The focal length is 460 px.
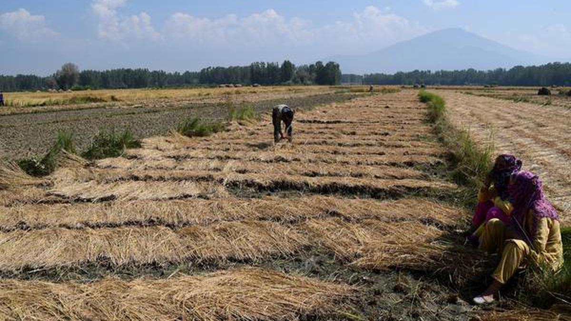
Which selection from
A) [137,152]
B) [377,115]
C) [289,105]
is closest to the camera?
[137,152]

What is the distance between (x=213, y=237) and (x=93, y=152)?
5661 mm

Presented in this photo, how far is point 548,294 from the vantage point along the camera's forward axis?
142 inches

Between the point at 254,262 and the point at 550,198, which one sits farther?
the point at 550,198

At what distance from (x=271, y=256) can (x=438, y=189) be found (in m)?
3.20

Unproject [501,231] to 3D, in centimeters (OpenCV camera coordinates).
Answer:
(197, 65, 422)

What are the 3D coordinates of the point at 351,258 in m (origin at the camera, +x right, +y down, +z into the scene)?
(0.65, 0.97, 4.57)

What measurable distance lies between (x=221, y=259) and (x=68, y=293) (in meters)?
1.39

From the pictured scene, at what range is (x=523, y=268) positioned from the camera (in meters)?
3.90

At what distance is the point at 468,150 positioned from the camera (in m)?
8.61

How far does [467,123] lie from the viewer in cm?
1678

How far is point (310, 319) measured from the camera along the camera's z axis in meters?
3.58

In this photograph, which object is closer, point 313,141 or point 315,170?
point 315,170

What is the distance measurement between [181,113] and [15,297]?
2107 centimetres

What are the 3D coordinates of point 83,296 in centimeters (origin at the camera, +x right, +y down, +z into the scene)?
(-162, 109, 371)

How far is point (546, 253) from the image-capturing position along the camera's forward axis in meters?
3.86

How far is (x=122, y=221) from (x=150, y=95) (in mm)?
43213

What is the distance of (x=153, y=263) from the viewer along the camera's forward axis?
4504 mm

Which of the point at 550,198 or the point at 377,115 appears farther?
the point at 377,115

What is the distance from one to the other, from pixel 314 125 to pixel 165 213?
409 inches

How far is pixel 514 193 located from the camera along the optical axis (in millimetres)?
4090

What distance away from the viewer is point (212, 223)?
5480mm

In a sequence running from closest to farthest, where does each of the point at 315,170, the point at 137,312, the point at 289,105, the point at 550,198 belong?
the point at 137,312, the point at 550,198, the point at 315,170, the point at 289,105
